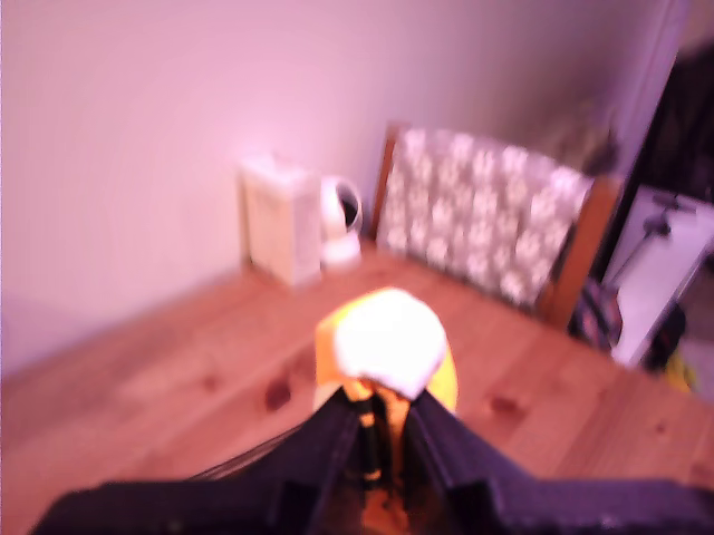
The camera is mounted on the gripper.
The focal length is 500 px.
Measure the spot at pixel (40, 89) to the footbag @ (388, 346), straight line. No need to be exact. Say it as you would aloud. Four hundred forty-nine millimetres
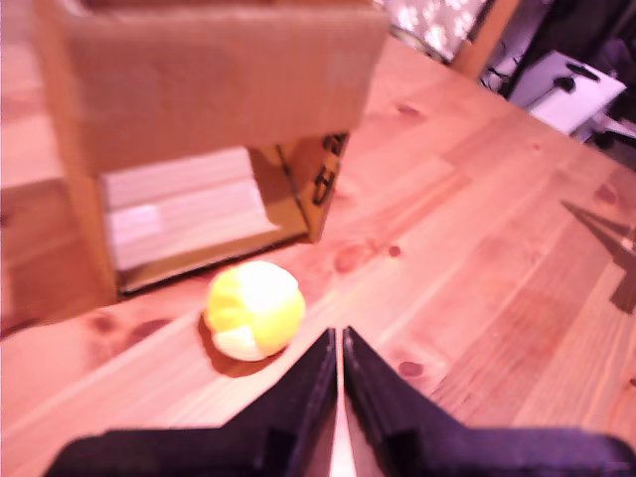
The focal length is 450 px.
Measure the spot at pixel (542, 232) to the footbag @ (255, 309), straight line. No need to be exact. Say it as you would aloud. Two hundred ninety-nine millimetres
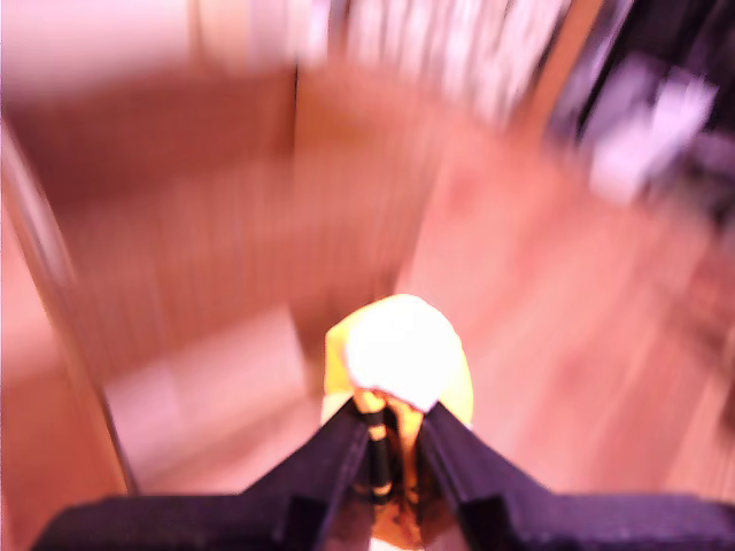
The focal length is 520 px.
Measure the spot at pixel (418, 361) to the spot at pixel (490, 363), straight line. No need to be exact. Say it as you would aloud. Two hundred seventy-five millimetres
